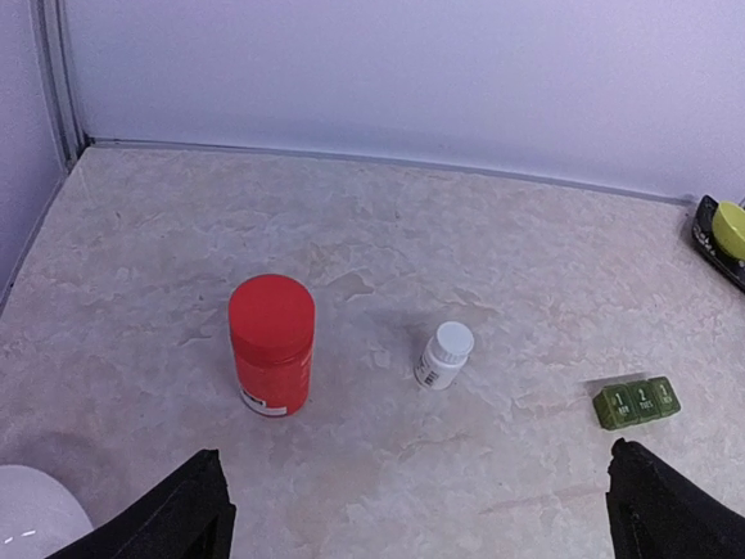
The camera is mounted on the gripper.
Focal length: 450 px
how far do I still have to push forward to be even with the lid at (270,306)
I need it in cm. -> 15.2 centimeters.
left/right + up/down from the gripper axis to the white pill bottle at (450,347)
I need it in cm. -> Right: 2.7 centimeters; down: 11.6 centimeters.
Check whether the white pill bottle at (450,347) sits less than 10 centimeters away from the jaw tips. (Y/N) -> N.
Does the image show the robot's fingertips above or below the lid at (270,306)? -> Below.
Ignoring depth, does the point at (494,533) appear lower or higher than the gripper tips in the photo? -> Lower.
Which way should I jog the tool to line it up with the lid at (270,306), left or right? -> Left.
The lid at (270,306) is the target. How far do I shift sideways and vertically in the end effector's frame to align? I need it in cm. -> Left: 8.3 centimeters; down: 5.2 centimeters.
